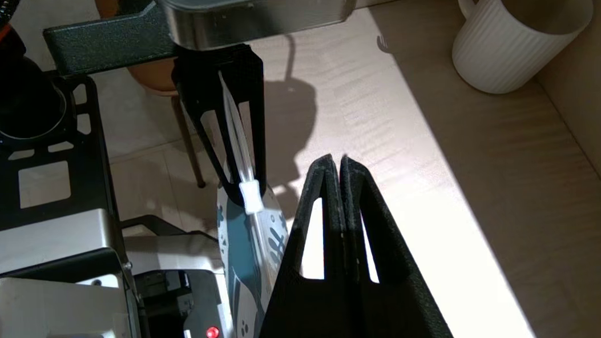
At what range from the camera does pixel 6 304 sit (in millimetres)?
227

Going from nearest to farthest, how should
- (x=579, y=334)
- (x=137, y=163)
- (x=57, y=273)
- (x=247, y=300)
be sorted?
(x=247, y=300) < (x=579, y=334) < (x=57, y=273) < (x=137, y=163)

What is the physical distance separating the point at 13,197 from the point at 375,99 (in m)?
0.479

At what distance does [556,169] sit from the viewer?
14.75 inches

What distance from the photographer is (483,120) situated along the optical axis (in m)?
0.392

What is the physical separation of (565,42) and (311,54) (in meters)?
0.244

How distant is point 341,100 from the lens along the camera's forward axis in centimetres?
39.0

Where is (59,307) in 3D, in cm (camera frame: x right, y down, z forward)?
(-19.6, 11.3, 29.3)

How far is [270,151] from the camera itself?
1.196 ft

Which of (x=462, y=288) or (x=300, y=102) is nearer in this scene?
(x=462, y=288)

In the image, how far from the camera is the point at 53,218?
466mm

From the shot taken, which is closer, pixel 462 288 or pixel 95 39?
pixel 95 39

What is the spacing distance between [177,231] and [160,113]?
0.581 metres

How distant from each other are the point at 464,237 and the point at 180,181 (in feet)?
3.431

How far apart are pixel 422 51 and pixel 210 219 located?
920 mm

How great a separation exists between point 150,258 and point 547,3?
85.3 cm

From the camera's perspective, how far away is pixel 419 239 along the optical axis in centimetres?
33.8

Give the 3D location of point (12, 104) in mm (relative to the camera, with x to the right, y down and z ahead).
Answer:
(-352, -79, 447)

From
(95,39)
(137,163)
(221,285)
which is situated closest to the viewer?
(95,39)

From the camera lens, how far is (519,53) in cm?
34.3

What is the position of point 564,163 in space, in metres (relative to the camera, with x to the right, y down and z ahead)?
(0.278, -0.006, 0.378)

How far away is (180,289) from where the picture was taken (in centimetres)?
86.1

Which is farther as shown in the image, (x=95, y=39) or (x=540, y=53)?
(x=540, y=53)
